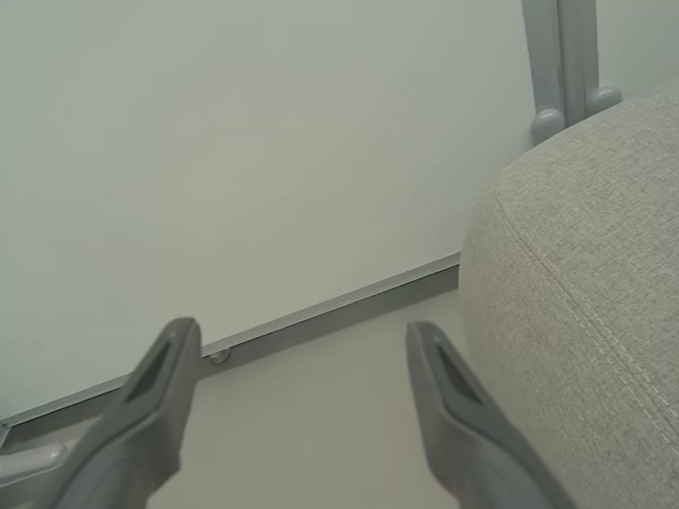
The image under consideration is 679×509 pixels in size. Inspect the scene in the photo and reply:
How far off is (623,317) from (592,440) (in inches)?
2.41

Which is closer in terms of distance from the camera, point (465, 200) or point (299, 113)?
point (299, 113)

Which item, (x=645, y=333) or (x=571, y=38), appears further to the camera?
(x=571, y=38)

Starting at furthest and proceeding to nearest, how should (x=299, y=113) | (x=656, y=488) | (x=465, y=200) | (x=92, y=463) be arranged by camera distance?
(x=465, y=200) > (x=299, y=113) > (x=656, y=488) > (x=92, y=463)

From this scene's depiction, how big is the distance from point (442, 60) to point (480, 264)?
327 mm

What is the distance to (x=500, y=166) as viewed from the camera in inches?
27.55

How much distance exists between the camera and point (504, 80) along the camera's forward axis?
643 millimetres

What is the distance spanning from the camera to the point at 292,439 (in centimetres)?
68.2

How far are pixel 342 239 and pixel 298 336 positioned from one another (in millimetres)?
214

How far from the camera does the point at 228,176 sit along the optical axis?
650 millimetres

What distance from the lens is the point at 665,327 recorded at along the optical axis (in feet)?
0.80

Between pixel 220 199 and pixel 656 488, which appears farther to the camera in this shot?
pixel 220 199

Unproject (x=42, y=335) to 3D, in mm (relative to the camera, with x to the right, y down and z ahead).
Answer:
(-450, 122, 729)

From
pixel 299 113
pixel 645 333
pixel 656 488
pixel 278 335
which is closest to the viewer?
pixel 656 488

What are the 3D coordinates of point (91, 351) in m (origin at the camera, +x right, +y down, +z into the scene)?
(-0.386, 0.151, 0.758)

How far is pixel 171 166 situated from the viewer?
0.63m

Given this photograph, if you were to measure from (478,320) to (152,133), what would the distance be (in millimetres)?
436

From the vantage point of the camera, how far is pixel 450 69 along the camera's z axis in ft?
2.06

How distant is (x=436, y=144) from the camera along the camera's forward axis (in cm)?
67.1

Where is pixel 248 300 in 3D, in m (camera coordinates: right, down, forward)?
(-0.136, 0.070, 0.753)

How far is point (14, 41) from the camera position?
0.53 meters

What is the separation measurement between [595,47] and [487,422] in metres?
0.67

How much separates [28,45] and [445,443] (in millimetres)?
626
